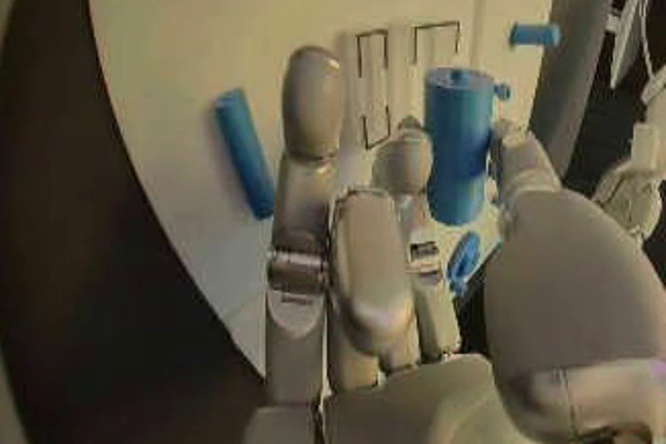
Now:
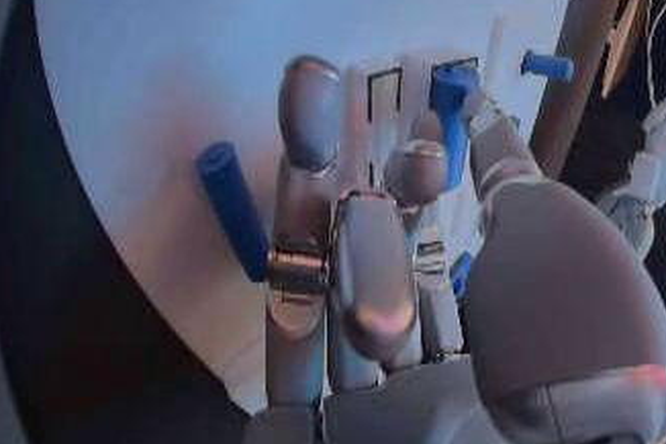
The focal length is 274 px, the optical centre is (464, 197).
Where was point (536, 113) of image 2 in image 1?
[533, 91]
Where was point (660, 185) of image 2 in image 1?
[662, 154]
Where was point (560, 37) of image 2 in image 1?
[551, 14]
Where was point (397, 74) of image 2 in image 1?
[382, 35]
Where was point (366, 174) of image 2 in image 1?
[360, 131]
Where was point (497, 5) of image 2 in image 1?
out of view
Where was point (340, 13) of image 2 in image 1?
out of view
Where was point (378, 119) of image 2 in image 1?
[372, 79]
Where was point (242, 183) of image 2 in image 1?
[253, 125]
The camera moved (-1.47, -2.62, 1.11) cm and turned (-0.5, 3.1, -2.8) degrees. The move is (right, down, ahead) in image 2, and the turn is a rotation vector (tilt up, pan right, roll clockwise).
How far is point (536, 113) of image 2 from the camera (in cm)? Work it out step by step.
Same point in image 1: (533, 91)
Lens distortion: too large to triangulate
Estimated depth ≈ 34.4 cm
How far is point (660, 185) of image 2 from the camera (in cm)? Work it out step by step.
Same point in image 1: (662, 154)
Lens distortion: too large to triangulate
Estimated depth ≈ 31.6 cm
